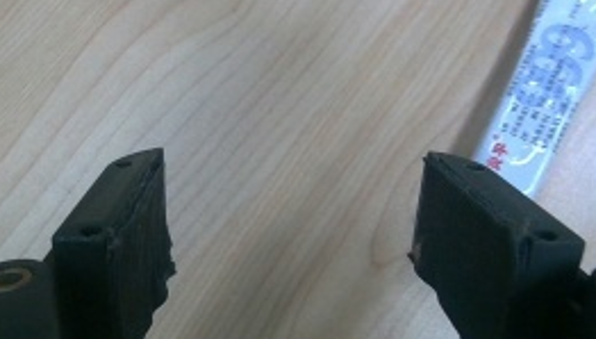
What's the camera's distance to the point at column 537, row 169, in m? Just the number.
0.152
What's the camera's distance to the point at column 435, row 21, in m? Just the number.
0.180
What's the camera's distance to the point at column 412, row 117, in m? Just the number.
0.175
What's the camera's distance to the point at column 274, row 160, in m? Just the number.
0.174
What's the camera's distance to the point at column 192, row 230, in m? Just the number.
0.171
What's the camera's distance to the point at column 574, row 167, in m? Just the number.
0.170
